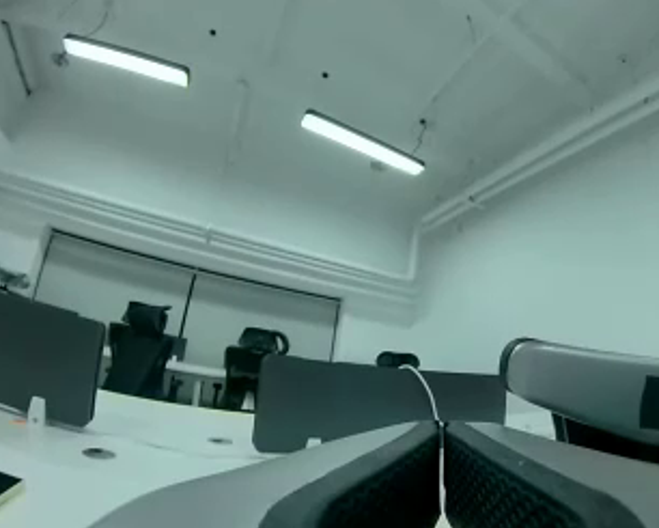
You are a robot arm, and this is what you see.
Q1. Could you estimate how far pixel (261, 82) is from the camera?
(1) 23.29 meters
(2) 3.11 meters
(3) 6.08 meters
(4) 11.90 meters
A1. 2

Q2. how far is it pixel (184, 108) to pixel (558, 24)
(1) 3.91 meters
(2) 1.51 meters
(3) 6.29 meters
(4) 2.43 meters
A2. 1

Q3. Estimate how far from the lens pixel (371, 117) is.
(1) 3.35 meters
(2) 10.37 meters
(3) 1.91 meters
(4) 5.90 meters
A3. 1

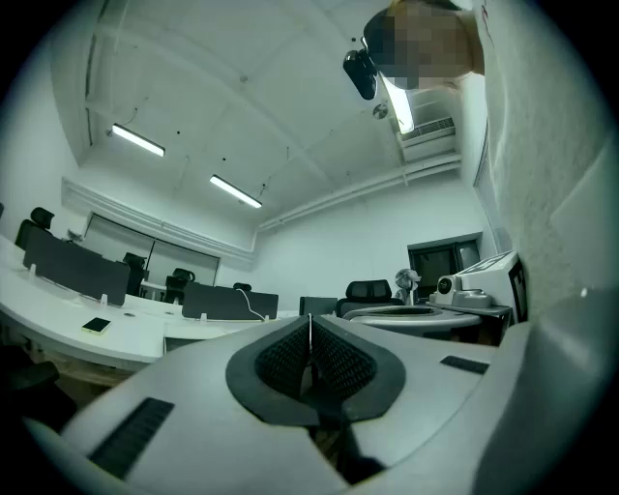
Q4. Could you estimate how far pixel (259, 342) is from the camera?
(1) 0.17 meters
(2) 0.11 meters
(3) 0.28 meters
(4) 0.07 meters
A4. 4

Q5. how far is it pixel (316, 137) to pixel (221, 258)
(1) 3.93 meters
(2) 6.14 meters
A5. 1

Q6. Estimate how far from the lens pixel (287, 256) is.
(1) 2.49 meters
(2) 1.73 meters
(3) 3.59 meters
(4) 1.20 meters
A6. 3

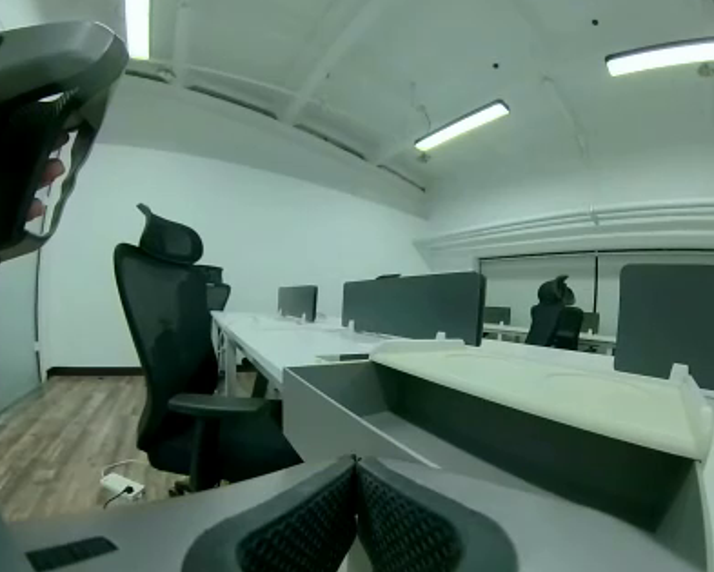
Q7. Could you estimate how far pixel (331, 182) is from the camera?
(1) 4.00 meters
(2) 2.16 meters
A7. 1

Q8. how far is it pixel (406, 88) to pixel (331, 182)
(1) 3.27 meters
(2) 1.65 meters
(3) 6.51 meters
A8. 2

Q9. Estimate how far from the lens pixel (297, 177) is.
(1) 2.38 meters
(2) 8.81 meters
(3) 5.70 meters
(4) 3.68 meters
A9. 4

